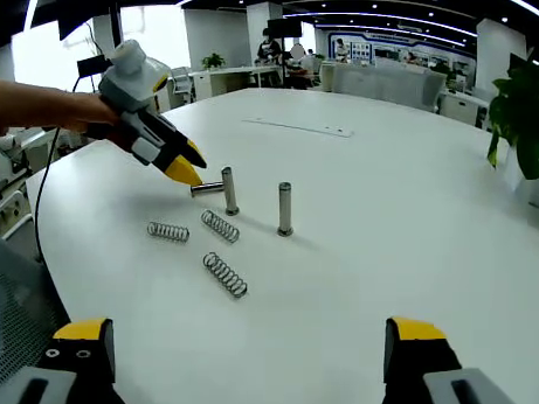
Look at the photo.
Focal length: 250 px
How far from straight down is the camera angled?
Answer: 56°.
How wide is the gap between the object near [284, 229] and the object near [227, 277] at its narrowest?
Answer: 2.8 in.
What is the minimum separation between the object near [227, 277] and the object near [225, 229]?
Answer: 1.1 in.
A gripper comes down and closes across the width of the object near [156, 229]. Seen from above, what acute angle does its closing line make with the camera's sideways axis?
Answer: 75°.
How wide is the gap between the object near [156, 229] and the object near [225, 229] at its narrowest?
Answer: 1.0 in.
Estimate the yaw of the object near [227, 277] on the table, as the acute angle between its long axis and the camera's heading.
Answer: 40°.
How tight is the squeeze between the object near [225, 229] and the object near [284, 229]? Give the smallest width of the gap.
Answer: 1.7 in.
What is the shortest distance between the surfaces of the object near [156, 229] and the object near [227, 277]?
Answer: 1.5 in.
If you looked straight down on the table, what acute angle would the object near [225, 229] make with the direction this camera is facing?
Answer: 45°.
